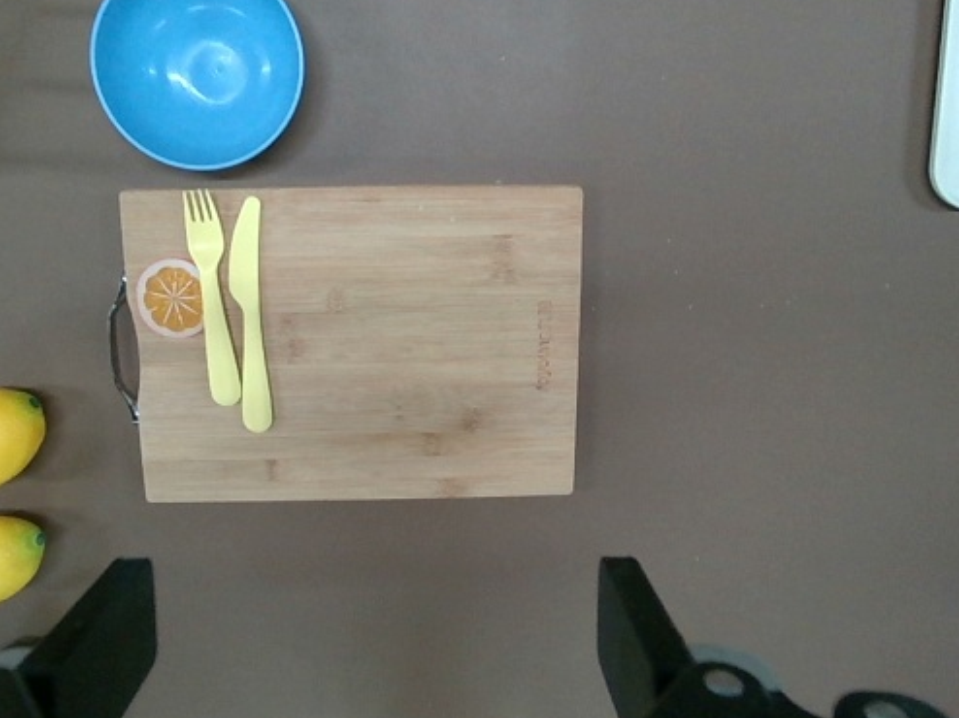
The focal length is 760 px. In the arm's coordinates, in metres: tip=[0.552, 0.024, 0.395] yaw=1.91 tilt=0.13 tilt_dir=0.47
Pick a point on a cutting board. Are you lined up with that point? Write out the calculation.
Cutting board: at (422, 305)
Where the gripper would land: (401, 258)
Error right in the image ≈ 0.014 m
Error up in the image ≈ -0.035 m
Image right, in the arm's axes = (cos(yaw), sin(yaw)) = (cos(1.91), sin(1.91)) = (-0.333, 0.943)
Image up, in the arm's axes = (-sin(yaw), cos(yaw)) = (-0.943, -0.333)
Move = error right * image right + error up * image up = 0.014 * (-0.333, 0.943) + (-0.035) * (-0.943, -0.333) = (0.028, 0.025) m
Target = tip + move = (0.552, 0.024) + (0.028, 0.025) = (0.580, 0.049) m
Length of the move = sqrt(0.028^2 + 0.025^2) = 0.038 m
Lined up (within 0.02 m)? 0.038 >= 0.02, so no
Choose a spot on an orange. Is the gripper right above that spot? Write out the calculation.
Orange: at (171, 299)
Where the gripper would land: (401, 258)
Error right in the image ≈ -0.166 m
Error up in the image ≈ -0.024 m
Image right, in the arm's axes = (cos(yaw), sin(yaw)) = (cos(1.91), sin(1.91)) = (-0.333, 0.943)
Image up, in the arm's axes = (-sin(yaw), cos(yaw)) = (-0.943, -0.333)
Move = error right * image right + error up * image up = -0.166 * (-0.333, 0.943) + (-0.024) * (-0.943, -0.333) = (0.078, -0.149) m
Target = tip + move = (0.552, 0.024) + (0.078, -0.149) = (0.630, -0.125) m
Length of the move = sqrt(0.078^2 + (-0.149)^2) = 0.168 m
Lined up (within 0.02 m)? 0.168 >= 0.02, so no
